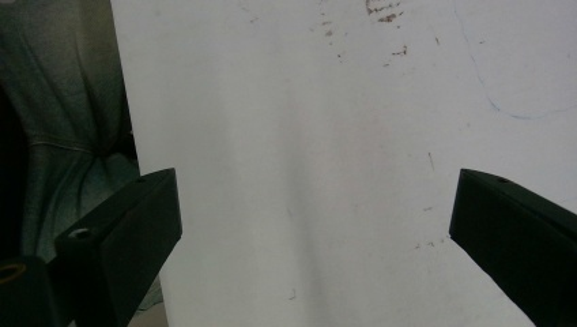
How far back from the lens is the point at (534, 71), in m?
Approximately 0.26 m.

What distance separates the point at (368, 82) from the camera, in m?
Approximately 0.25 m.

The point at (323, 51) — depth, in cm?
Approximately 26 cm.

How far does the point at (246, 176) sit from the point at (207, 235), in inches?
Approximately 2 in.

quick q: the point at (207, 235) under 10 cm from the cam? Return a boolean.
False

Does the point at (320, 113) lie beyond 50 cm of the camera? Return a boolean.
False

